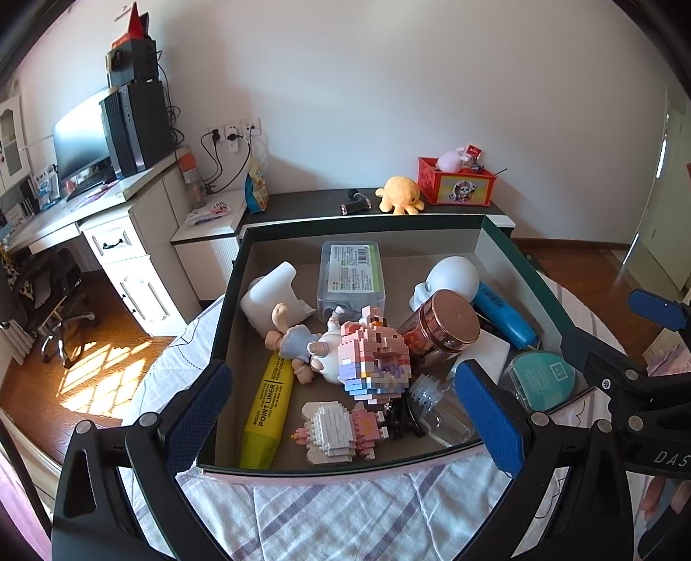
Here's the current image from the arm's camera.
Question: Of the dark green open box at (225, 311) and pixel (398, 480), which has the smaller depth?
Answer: pixel (398, 480)

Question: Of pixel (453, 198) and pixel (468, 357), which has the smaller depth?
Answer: pixel (468, 357)

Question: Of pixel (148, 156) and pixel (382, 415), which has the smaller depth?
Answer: pixel (382, 415)

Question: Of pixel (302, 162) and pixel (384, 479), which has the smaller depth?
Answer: pixel (384, 479)

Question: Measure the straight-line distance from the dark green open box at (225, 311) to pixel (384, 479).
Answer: roughly 17 cm

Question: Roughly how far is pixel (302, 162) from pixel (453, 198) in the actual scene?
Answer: roughly 69 cm

